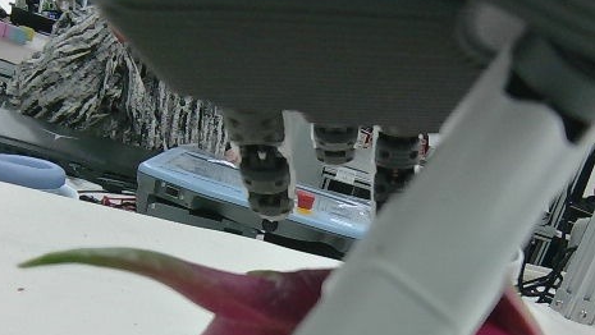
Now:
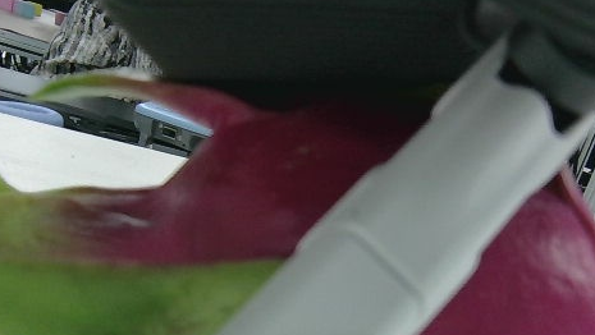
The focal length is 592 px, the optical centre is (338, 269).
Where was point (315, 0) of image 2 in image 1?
moved
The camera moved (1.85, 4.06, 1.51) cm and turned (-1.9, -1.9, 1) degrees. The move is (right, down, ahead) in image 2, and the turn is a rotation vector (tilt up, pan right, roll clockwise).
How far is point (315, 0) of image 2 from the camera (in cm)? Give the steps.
Match in image 1: it moved, so can't triangulate
Depth ≈ 7.9 cm
